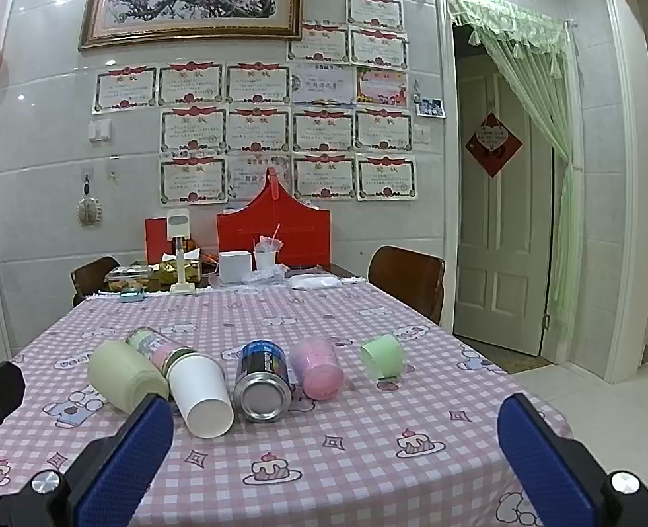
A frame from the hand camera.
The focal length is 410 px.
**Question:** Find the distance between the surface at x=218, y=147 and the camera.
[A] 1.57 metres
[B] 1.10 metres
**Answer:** A

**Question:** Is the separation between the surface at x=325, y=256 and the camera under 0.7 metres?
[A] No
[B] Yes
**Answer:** A

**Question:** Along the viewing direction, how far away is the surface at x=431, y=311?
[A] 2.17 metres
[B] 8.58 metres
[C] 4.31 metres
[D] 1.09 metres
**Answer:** D

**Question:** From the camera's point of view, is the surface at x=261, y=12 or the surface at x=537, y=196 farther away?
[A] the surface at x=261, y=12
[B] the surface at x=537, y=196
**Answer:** B

